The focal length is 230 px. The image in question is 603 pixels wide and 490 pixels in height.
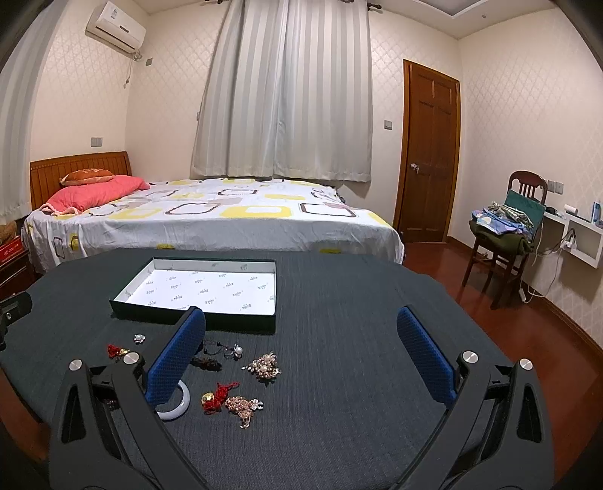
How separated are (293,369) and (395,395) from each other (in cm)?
14.7

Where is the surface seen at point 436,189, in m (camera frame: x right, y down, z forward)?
(1.510, -0.602, 2.243)

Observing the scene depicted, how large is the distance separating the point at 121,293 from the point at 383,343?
51.3 cm

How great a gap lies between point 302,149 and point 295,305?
1.795m

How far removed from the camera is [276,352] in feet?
1.056

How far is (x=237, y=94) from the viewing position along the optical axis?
1.715 metres

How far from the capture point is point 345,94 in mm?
1814

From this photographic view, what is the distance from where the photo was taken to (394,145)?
6.792 ft

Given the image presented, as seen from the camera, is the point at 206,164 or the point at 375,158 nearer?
the point at 206,164

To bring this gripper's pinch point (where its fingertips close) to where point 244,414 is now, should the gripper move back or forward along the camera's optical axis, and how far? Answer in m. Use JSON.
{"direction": "forward", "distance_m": 0.083}

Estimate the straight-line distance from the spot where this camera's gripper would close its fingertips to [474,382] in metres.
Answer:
0.098

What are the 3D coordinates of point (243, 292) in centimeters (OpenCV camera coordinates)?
(-12.1, 10.3, 46.7)

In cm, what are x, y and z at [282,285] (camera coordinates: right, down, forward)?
(-4.3, 9.5, 51.6)

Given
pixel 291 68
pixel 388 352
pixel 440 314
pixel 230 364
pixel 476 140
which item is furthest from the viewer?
pixel 476 140

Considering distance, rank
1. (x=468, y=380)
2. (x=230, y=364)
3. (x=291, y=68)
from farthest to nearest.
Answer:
(x=291, y=68) → (x=230, y=364) → (x=468, y=380)

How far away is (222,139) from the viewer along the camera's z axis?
6.210ft

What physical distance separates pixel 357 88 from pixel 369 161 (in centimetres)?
73.3

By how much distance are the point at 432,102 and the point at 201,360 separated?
2825 mm

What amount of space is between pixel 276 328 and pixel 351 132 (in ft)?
6.630

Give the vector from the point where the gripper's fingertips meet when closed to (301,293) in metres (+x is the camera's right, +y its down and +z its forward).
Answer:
(-0.001, 0.071, 0.359)

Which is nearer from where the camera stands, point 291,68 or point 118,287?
point 118,287

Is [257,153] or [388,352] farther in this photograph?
[257,153]

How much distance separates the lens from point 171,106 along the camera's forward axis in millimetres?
1763

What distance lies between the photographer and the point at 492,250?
3.867 feet

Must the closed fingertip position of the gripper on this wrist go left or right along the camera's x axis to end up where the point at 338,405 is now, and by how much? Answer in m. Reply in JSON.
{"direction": "right", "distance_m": 0.045}

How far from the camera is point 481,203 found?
191.9 cm

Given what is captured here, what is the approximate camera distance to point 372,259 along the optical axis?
0.677 m
